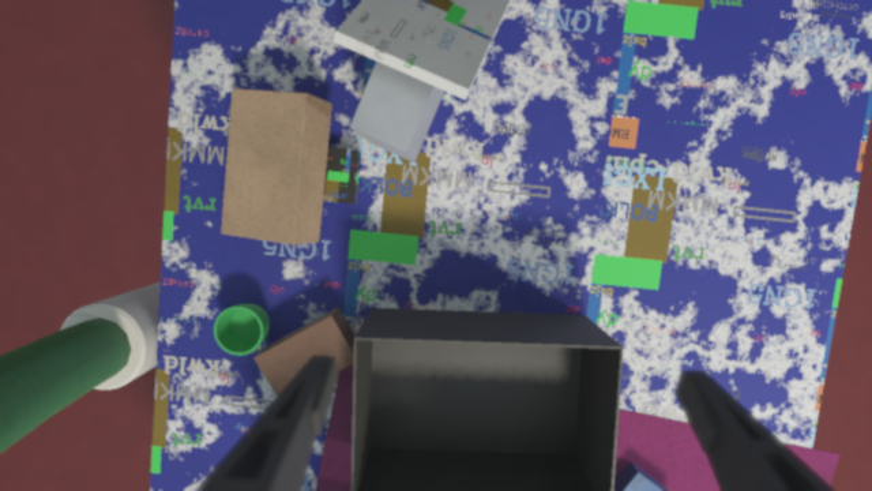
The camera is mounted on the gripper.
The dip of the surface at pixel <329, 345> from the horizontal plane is 0°.
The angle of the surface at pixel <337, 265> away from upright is 90°.
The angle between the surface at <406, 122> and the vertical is 90°.
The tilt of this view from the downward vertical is 6°.
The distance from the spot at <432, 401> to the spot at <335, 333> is 5 inches.
